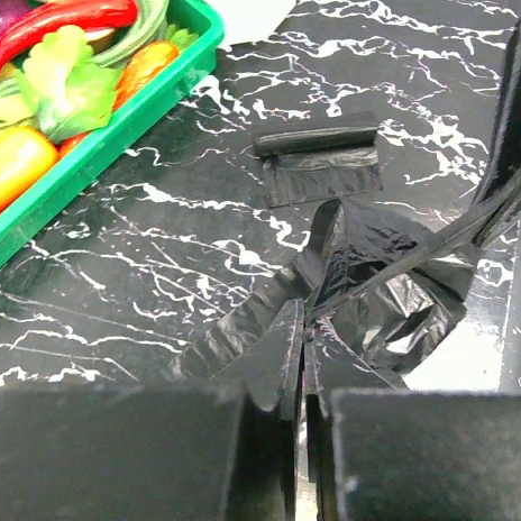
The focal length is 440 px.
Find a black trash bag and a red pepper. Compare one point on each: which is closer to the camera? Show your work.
Black trash bag: at (314, 158), depth: about 44.1 cm
Red pepper: at (110, 10), depth: about 40.0 cm
Compare the depths: 40.0 < 44.1
Closer to the camera: red pepper
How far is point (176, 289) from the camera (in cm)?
40.4
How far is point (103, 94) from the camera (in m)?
0.382
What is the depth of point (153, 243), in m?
0.412
